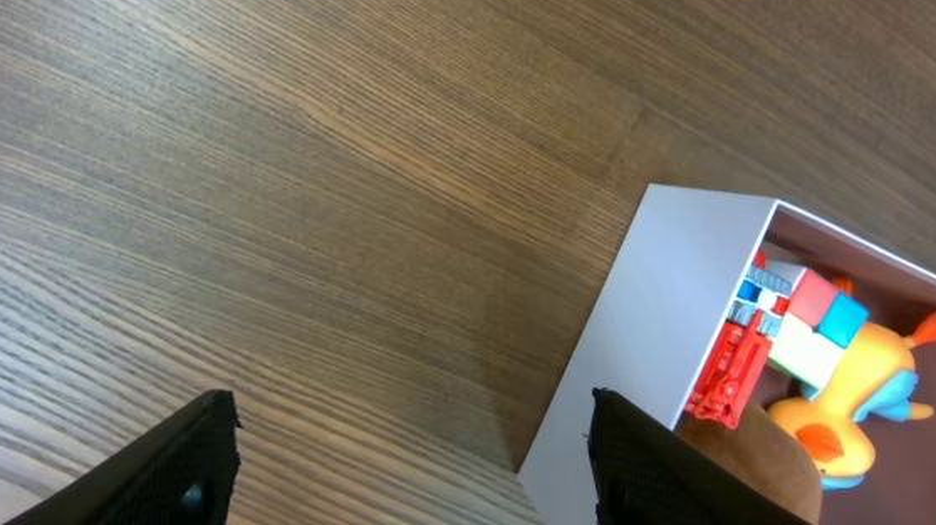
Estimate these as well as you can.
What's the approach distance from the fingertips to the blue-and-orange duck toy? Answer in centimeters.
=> 15.9
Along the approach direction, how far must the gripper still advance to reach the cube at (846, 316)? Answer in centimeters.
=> 16.2
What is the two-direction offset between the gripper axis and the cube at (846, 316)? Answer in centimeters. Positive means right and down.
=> 22.5, 9.5
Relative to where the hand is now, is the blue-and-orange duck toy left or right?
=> right
